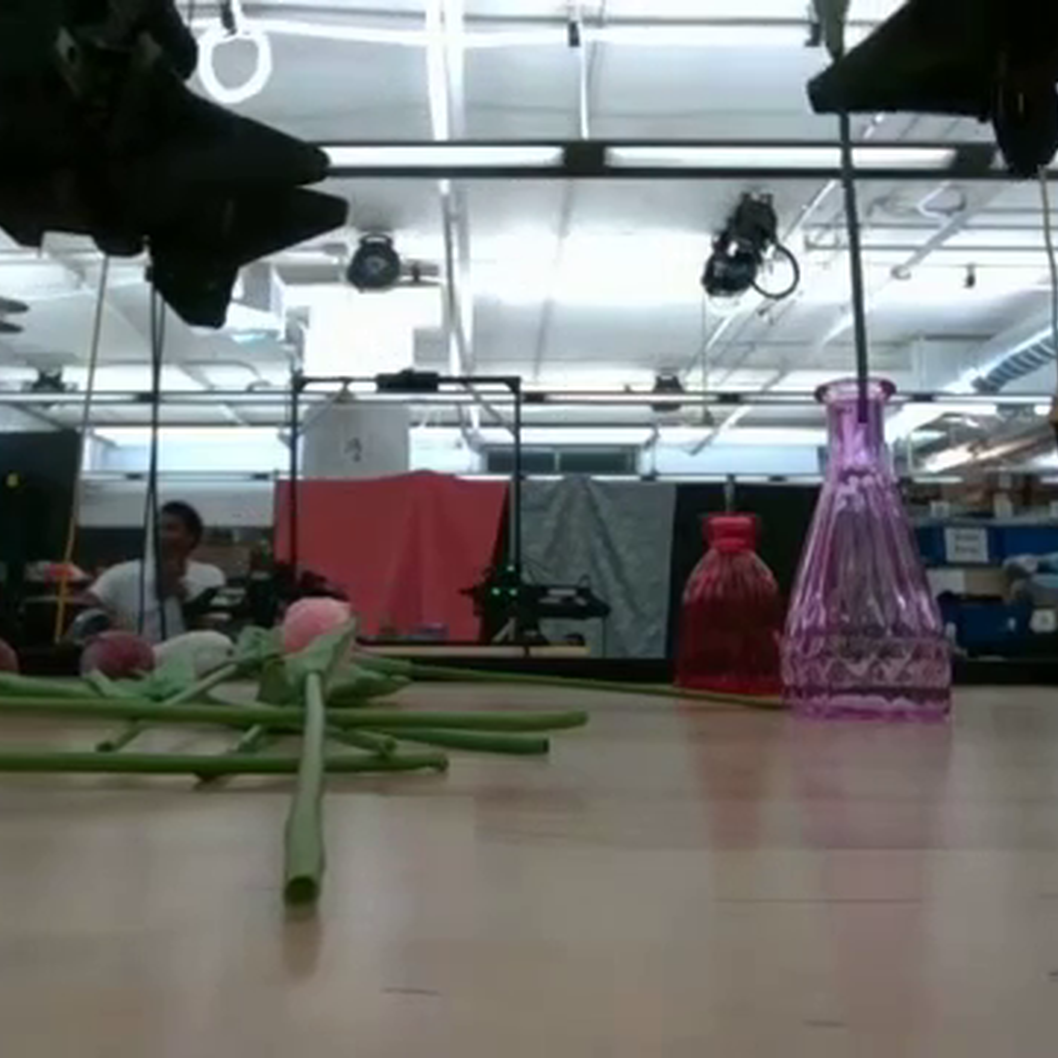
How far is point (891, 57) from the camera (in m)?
0.427
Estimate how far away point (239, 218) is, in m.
0.415
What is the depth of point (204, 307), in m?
0.453
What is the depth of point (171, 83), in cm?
36.4
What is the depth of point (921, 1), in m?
0.420
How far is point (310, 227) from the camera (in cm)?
40.6
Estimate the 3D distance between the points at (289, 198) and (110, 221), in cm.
7.5
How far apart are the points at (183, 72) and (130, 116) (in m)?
0.105
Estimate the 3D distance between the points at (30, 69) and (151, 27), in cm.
11.9
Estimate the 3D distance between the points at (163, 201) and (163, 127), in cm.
2.9
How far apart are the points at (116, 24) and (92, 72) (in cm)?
5.9
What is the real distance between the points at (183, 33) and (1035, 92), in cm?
39.8
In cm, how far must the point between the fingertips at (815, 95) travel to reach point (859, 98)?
2.2
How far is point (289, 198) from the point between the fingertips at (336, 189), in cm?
3.2
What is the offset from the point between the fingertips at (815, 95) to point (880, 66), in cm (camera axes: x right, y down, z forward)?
1.9, -0.1, -2.8
